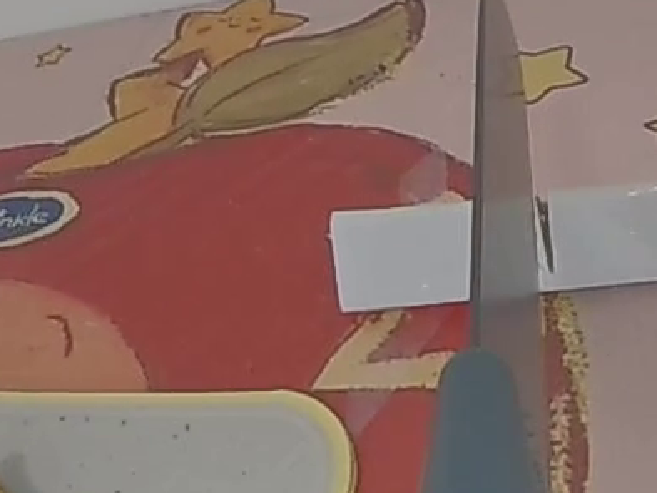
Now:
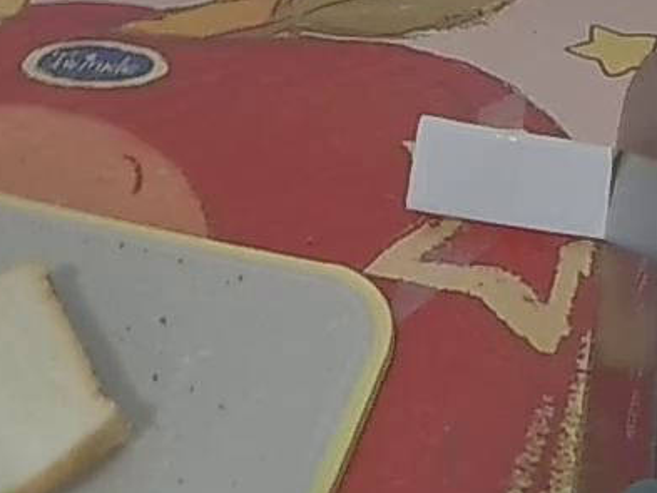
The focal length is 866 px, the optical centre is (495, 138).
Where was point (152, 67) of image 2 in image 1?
[63, 210]
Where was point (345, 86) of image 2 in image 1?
[259, 184]
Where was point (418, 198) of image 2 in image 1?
[349, 297]
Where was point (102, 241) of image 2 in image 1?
[43, 419]
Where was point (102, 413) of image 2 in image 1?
out of view
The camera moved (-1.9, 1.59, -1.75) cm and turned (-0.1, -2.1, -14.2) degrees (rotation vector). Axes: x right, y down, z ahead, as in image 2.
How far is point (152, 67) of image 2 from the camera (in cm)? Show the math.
Match in image 1: (63, 210)
Lens distortion: too large to triangulate
Depth by eye ≈ 34.3 cm
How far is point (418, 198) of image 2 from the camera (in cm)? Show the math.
Match in image 1: (349, 297)
Lens distortion: small
With the camera's turn undone = (349, 297) rotated by (0.1, 2.1, 14.2) degrees = (347, 258)
Shift in x = 347 − 418 = -71 px
Pixels from centre = 347 − 495 = -148 px
Depth = (focal length × move right − pixels from centre × move ahead) / shift = (866 × (-1.9) − (-148) × (-1.75)) / (-71) = (-1645.4 − 259) / (-71) = -1904.4 / (-71) = 26.8 cm
